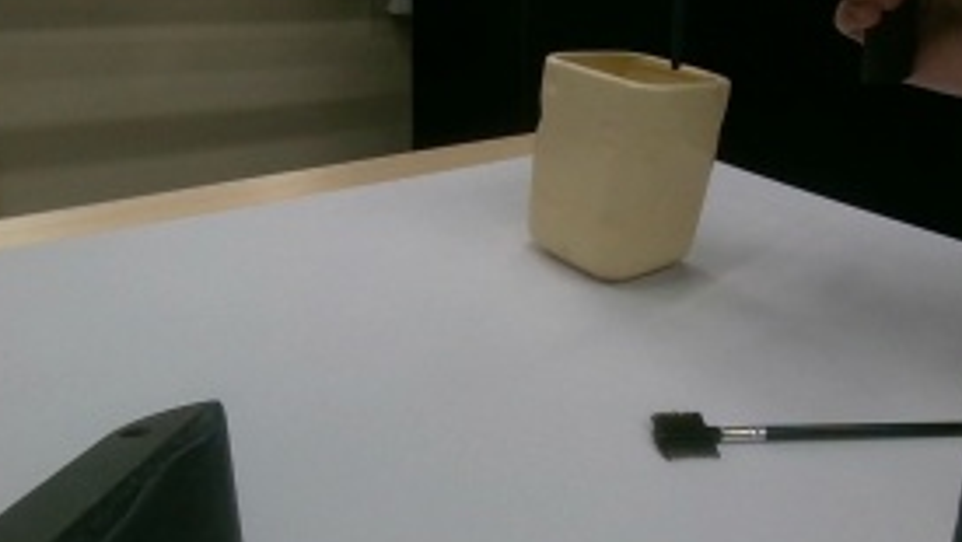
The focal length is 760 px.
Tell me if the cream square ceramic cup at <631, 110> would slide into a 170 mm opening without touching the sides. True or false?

True

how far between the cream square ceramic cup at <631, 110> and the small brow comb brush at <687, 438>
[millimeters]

Around 173 mm

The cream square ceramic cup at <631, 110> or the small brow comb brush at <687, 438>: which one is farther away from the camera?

The cream square ceramic cup

